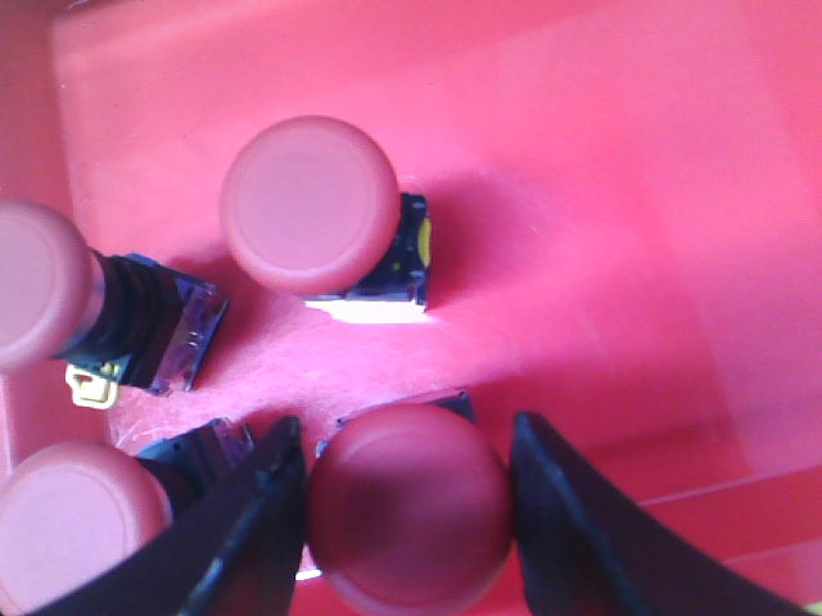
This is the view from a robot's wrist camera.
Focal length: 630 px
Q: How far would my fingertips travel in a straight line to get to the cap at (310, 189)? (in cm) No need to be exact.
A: 6
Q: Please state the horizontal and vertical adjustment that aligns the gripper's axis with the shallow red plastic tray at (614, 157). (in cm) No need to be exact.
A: right by 6; up by 4
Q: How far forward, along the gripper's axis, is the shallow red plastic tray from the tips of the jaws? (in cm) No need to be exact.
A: 11
